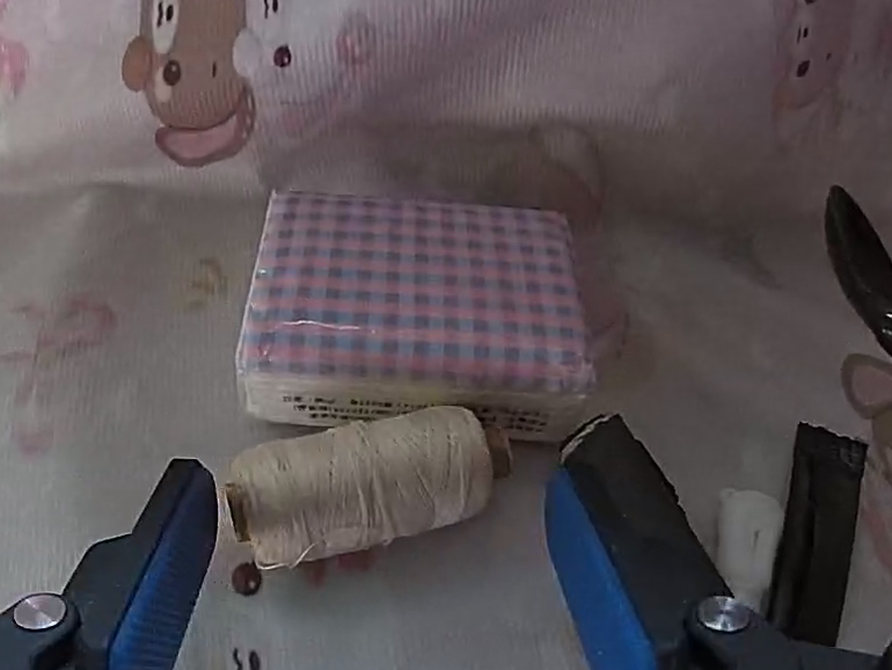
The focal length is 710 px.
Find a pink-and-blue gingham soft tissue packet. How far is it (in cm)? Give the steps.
Position in the image: (412, 311)
Edges: (246, 304), (587, 328)
Size in pixels = √((587 - 246)² + (328 - 304)²) = 342 px
Actual size ≈ 7.2 cm
Distance from the camera = focal length · actual size / size in pixels = 710 · 7.2 / 342 = 14.9 cm
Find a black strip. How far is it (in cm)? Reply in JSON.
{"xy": [818, 531], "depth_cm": 13.7}
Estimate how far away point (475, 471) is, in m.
0.132
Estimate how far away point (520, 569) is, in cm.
13.7
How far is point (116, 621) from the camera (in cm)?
7.6
